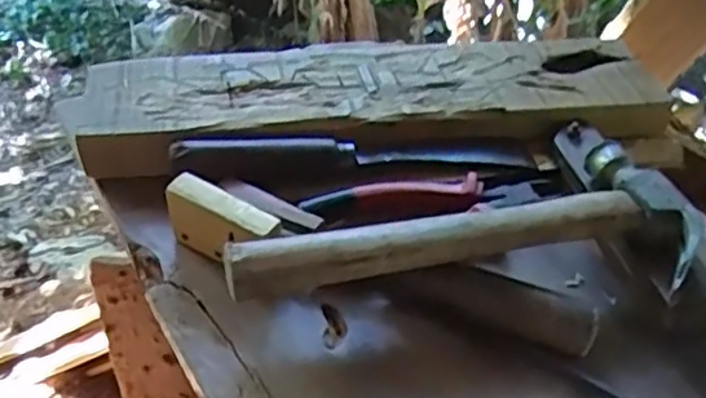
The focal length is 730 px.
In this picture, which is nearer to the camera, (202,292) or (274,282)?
(274,282)

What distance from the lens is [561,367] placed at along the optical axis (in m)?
0.422

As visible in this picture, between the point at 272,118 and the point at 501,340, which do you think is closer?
the point at 501,340

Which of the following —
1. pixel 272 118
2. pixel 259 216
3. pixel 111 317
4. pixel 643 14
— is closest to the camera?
pixel 259 216

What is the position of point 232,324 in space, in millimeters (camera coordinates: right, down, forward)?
(-73, 77, 446)

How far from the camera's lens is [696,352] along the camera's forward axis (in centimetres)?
43.5

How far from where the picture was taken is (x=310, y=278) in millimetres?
412

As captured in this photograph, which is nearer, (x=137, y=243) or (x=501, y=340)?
(x=501, y=340)

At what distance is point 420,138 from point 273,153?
117mm

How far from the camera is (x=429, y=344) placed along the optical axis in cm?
43.7

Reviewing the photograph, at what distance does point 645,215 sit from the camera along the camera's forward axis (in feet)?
1.492

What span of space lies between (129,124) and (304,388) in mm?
237

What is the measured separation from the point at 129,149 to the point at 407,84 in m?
0.220

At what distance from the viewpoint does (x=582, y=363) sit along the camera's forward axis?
16.57 inches

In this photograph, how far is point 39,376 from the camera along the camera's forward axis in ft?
4.924

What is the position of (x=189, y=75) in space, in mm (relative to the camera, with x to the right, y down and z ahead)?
(-130, -98, 582)

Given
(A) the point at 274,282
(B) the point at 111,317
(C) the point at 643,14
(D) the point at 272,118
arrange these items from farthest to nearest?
(B) the point at 111,317 → (C) the point at 643,14 → (D) the point at 272,118 → (A) the point at 274,282

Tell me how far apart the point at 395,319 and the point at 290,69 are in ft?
0.794

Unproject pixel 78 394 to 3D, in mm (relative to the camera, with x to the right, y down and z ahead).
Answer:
(-535, 381, 1429)

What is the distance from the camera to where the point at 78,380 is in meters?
1.440

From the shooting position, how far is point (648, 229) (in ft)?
1.499

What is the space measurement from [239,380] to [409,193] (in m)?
0.180
